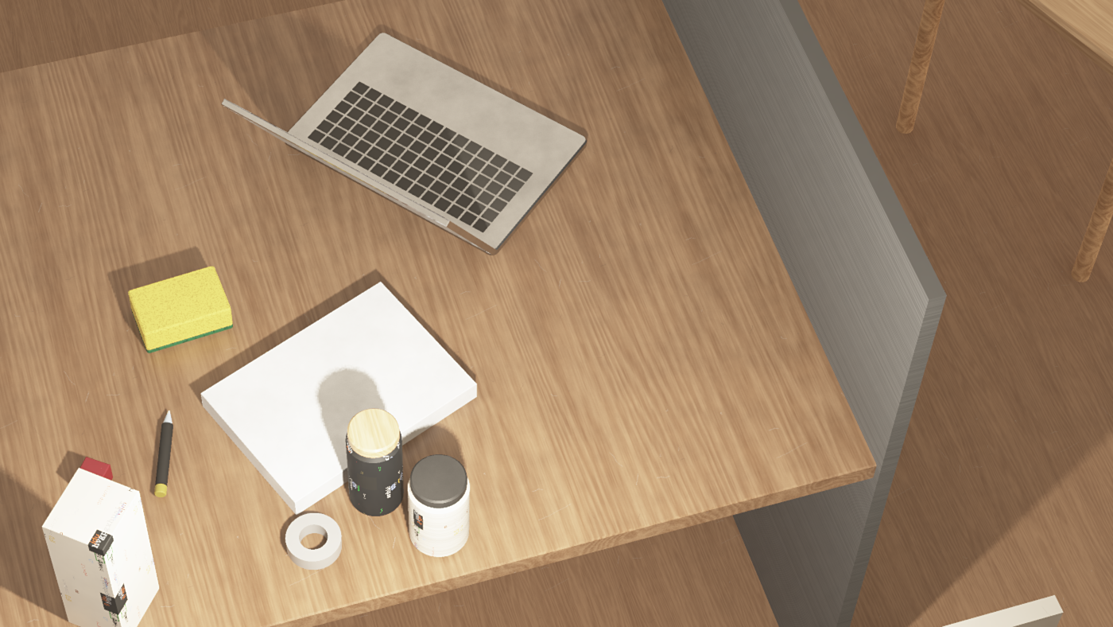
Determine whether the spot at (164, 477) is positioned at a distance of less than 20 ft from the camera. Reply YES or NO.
YES
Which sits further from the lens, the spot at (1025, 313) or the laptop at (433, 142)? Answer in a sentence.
The spot at (1025, 313) is deeper.
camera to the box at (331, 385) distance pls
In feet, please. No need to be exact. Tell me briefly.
About 9 ft.
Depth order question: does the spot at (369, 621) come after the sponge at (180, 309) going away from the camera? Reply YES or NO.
YES
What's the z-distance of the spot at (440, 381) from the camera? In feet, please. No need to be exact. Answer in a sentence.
The spot at (440, 381) sits about 9 ft away.
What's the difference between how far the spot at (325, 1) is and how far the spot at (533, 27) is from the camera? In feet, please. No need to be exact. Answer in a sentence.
That's about 3 ft.
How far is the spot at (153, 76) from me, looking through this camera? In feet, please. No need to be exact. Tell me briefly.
Roughly 10 ft.
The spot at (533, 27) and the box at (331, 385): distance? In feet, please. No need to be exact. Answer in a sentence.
It's about 2 ft.
